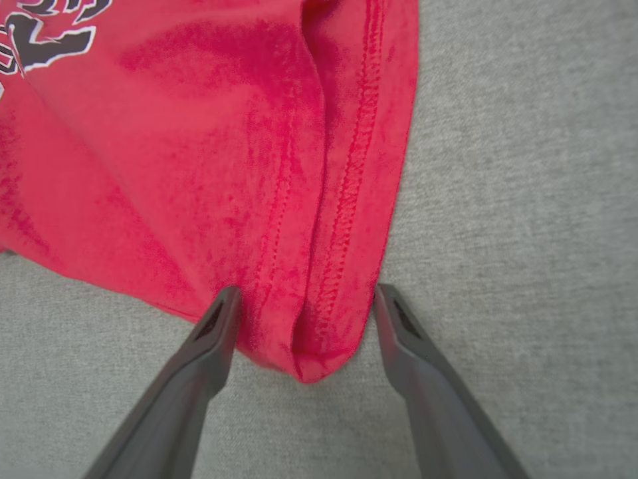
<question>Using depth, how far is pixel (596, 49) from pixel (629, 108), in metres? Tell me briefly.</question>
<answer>distance from pixel (596, 49) to pixel (629, 108) is roughly 0.017 metres</answer>
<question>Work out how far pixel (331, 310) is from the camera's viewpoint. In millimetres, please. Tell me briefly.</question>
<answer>Along the camera's viewing axis, pixel (331, 310) is 98 millimetres out.</answer>
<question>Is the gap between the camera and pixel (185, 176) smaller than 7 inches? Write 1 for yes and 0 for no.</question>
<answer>1</answer>
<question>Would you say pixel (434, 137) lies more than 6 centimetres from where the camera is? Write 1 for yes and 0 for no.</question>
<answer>1</answer>
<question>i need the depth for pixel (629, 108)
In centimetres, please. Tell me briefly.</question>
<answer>Pixel (629, 108) has a depth from the camera of 8.3 centimetres.</answer>
